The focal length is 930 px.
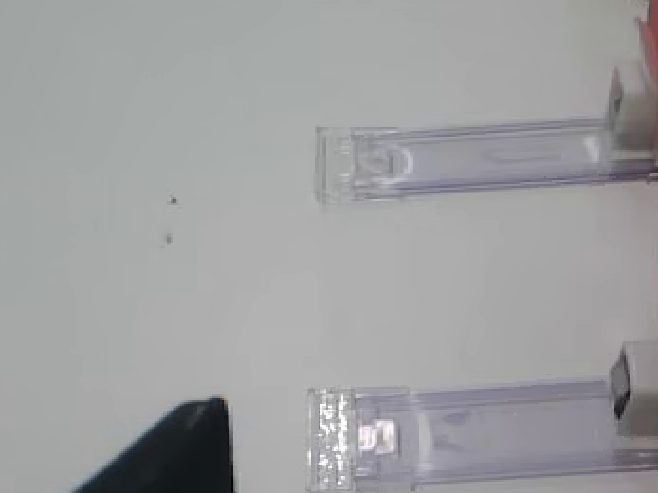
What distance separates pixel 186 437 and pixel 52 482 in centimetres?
27.3

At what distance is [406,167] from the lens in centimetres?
40.4

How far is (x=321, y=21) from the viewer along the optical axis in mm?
467

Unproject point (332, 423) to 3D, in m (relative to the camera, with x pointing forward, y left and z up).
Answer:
(0.345, -0.002, -0.065)

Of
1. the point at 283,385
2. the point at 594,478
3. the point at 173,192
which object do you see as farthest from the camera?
the point at 173,192

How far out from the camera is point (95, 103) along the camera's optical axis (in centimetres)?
46.2

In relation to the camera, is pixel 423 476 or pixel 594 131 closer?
pixel 423 476

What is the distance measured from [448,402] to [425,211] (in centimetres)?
8.9

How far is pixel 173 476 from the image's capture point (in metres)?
0.10

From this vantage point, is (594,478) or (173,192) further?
(173,192)

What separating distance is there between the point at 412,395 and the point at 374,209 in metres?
0.09

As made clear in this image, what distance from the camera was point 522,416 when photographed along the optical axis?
0.33 m

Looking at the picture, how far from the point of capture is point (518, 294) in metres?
0.36

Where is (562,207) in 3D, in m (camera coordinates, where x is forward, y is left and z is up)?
(0.378, -0.097, 0.016)

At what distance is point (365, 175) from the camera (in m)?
0.41

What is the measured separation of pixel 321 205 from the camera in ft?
1.32

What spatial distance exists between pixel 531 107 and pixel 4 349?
243 mm
